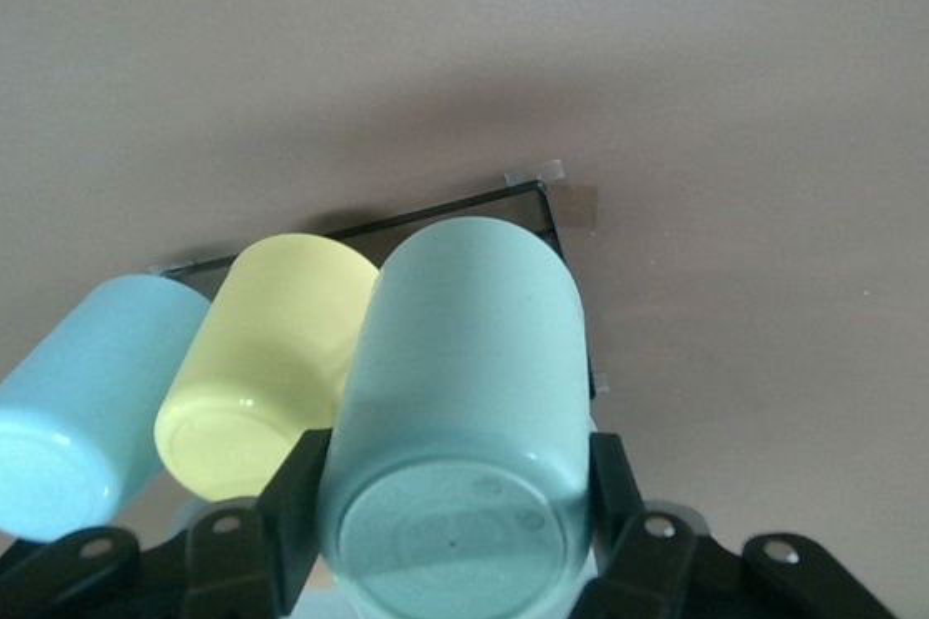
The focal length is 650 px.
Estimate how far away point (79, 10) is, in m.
0.315
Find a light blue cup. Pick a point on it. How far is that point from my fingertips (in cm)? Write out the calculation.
Where the fingertips would meet: at (466, 463), depth: about 16.4 cm
Light blue cup: at (62, 435), depth: about 21.0 cm
Forward = object depth - fingertip depth = 21.0 - 16.4 = 4.6 cm
Right of the fingertips: about -13.6 cm
Down from the fingertips: about 0.8 cm
Straight-line distance = sqrt(forward^2 + right^2 + down^2) = sqrt(4.6^2 + (-13.6)^2 + 0.8^2) = 14.4 cm
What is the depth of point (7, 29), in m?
0.319
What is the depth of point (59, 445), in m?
0.210
